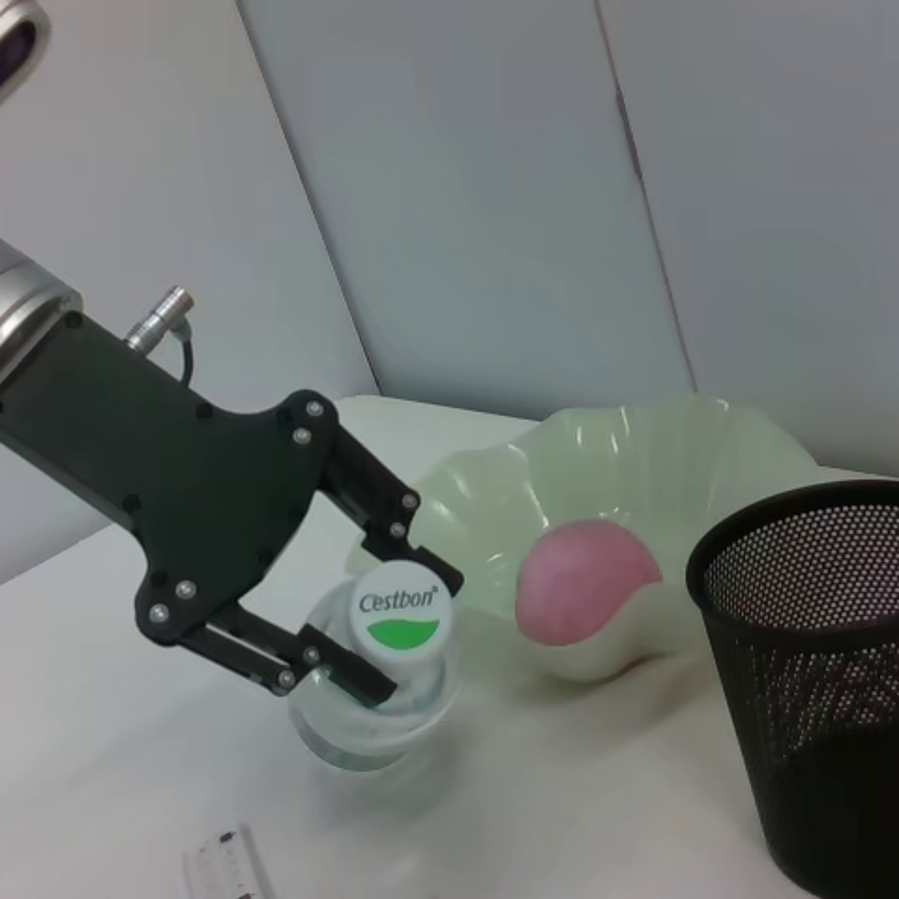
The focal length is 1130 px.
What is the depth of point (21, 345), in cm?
31.9
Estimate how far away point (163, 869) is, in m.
0.47
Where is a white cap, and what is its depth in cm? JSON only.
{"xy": [401, 607], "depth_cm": 37.2}
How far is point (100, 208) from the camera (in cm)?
85.5
